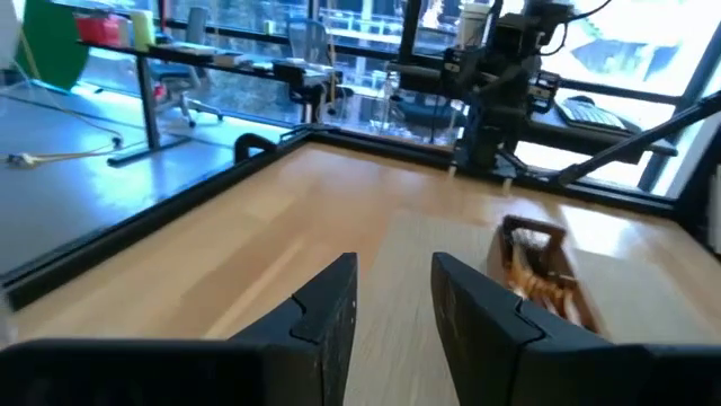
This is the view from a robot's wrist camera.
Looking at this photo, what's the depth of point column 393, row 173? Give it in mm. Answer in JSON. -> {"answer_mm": 704}
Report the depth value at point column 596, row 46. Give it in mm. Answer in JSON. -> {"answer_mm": 1234}
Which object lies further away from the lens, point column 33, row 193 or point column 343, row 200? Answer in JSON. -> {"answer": "point column 33, row 193"}
